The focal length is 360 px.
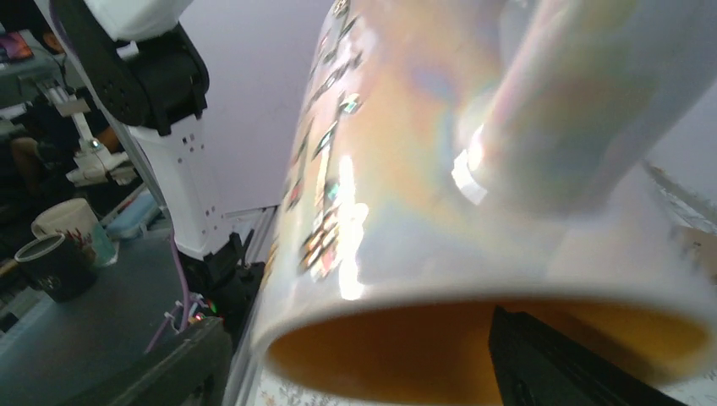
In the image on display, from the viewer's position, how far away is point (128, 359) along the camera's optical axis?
0.556 m

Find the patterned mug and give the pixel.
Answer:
[397, 169]

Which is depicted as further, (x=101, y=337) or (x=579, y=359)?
(x=101, y=337)

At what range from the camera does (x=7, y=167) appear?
2614mm

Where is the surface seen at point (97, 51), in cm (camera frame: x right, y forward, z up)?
(-23.6, 32.3, 13.9)

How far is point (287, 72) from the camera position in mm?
697

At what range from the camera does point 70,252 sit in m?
0.707

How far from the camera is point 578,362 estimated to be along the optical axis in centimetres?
6.6

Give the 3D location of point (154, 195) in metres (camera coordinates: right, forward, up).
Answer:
(-0.480, 0.842, 0.025)

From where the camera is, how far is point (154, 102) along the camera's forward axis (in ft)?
1.131

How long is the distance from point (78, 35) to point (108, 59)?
3.2 centimetres

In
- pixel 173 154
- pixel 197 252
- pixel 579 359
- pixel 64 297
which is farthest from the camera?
pixel 64 297

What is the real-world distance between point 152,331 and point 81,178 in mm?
1011

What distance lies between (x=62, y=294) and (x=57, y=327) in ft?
0.241

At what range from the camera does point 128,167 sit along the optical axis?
1.301 m

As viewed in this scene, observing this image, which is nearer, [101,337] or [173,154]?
[173,154]

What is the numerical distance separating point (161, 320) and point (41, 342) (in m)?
0.228

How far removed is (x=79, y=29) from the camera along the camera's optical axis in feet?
1.037
